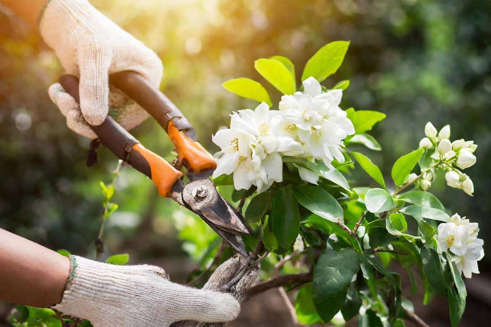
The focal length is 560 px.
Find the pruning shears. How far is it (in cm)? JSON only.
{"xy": [164, 169], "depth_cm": 48.9}
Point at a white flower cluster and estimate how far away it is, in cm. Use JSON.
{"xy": [282, 137], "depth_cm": 40.9}
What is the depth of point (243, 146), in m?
0.407
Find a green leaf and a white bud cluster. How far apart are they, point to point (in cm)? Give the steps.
Green leaf: pixel (333, 280), depth: about 42.9 cm
White bud cluster: pixel (449, 157), depth: about 43.8 cm
Difference in the image plane: about 13.4 cm
Depth difference = 43.8 - 42.9 = 0.9 cm
Total distance = sqrt(difference in the image plane^2 + depth difference^2) = sqrt(13.4^2 + 0.9^2) = 13.4 cm
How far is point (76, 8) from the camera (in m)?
0.581
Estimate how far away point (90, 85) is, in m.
0.537
